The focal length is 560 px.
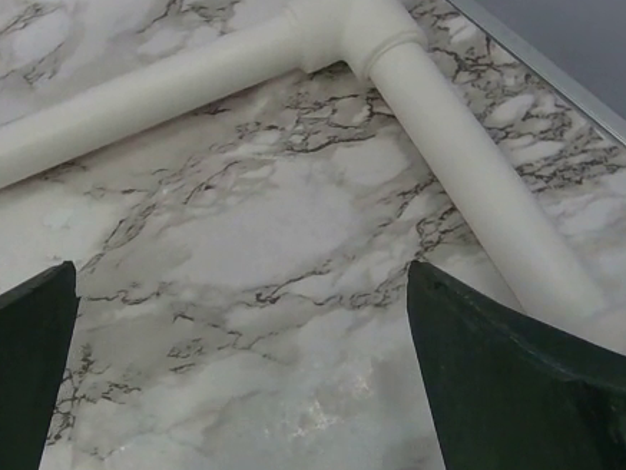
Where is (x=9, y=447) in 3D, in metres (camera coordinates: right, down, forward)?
(-0.060, 0.042, 0.107)

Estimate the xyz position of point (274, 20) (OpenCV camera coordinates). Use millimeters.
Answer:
(-17, -96, 248)

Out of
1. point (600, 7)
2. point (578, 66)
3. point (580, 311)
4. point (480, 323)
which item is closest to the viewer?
point (480, 323)

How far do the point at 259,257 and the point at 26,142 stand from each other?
11.2 centimetres

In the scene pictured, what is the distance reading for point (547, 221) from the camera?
0.675 feet

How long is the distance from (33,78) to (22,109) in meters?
0.020

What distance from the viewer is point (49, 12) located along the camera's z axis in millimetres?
290

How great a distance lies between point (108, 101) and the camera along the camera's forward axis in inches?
9.26

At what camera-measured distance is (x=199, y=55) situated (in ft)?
0.801

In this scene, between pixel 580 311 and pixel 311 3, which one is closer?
pixel 580 311

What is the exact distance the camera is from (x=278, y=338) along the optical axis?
0.216m

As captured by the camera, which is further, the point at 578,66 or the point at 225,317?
the point at 578,66

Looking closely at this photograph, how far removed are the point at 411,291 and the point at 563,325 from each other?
7.5cm

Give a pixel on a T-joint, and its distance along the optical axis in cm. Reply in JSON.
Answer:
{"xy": [343, 17], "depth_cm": 24.4}

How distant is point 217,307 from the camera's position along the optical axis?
8.70 inches

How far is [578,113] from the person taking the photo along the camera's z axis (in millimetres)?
256

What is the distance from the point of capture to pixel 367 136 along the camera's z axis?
0.825ft

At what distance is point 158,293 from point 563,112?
0.192 meters
